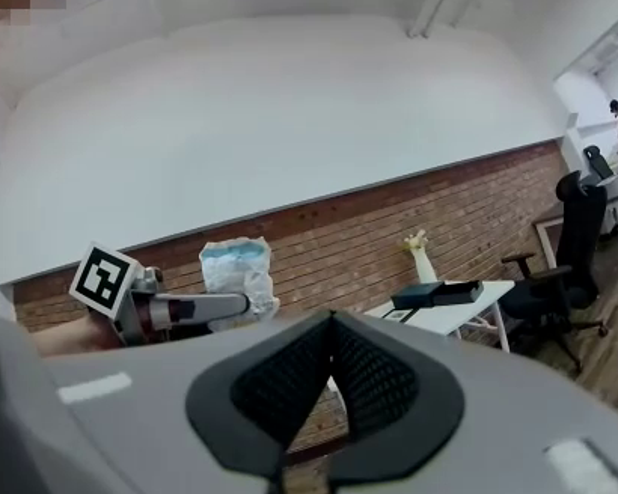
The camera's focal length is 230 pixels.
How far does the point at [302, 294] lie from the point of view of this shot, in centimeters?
Its depth is about 125.0 centimeters.
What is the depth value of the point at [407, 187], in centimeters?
It's about 137.1 centimeters away.
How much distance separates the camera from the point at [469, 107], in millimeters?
Approximately 1349 millimeters.
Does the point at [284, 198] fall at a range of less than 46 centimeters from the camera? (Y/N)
N
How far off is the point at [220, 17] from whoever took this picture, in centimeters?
It's 119.3 centimeters away.
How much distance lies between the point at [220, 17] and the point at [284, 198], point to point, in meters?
roughly 1.631 meters
